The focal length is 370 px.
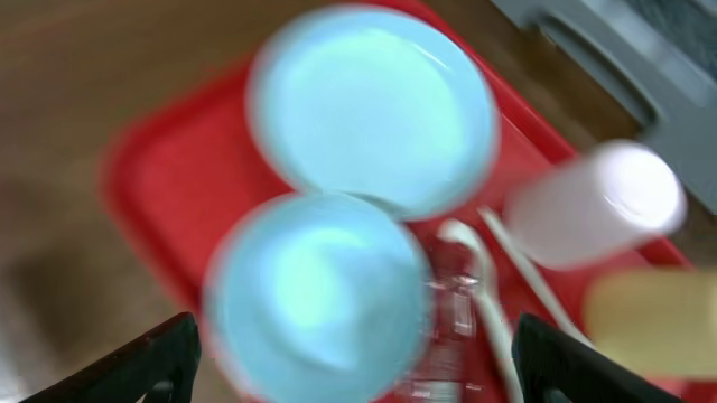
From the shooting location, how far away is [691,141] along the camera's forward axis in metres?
0.298

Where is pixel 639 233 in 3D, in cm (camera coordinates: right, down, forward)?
(16.3, 1.8, 21.0)

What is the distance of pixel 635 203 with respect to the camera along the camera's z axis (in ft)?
0.668

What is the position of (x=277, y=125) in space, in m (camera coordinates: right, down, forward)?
(-0.061, -0.057, 0.269)

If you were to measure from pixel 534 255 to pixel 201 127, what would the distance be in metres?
0.266

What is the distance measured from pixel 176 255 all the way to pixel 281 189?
82 millimetres

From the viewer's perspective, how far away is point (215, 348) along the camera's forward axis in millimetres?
228

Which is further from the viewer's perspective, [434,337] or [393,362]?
[434,337]

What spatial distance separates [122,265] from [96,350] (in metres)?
0.052

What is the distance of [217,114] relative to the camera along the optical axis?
0.897 ft

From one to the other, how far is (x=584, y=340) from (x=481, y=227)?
0.105m

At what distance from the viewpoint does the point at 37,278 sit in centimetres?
22.6

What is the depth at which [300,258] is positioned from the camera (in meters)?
0.243

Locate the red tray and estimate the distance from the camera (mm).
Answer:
(146, 190), 249 mm

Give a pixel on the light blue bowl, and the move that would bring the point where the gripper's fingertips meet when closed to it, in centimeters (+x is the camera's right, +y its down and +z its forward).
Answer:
(319, 296), offset (-2.5, 2.8, 14.5)

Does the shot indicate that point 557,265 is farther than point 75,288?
Yes

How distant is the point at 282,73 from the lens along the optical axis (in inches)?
11.15

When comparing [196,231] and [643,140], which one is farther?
[643,140]

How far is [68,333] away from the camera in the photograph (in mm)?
220
